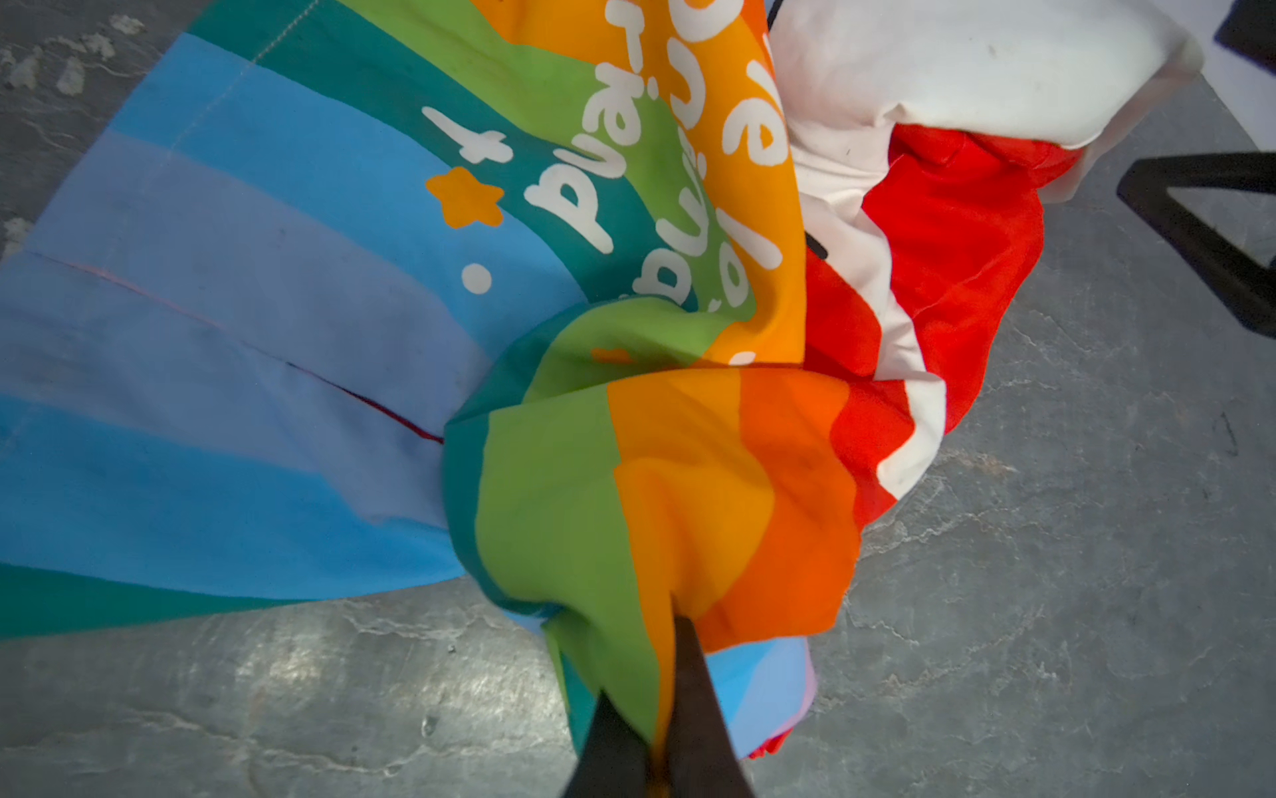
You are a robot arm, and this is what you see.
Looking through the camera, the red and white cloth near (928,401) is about 18.1 centimeters away.
